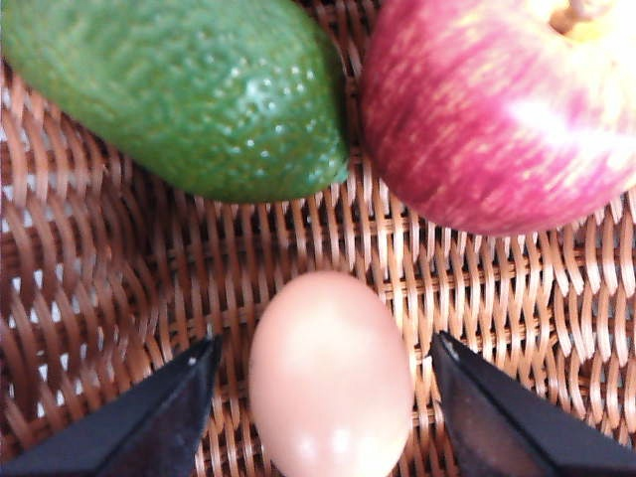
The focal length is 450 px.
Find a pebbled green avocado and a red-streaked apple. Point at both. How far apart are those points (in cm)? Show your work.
Pebbled green avocado: pixel (190, 94), depth ≈ 8.4 cm
Red-streaked apple: pixel (497, 110), depth ≈ 7.4 cm
Offset across the image ≈ 5.4 cm
Depth offset = 8.4 - 7.4 = 1.0 cm
Total distance = √(offset across the image² + depth offset²) = √(5.4² + 1.0²) = 5.5 cm
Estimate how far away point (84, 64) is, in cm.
8.1
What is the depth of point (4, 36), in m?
0.085
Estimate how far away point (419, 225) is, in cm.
14.5
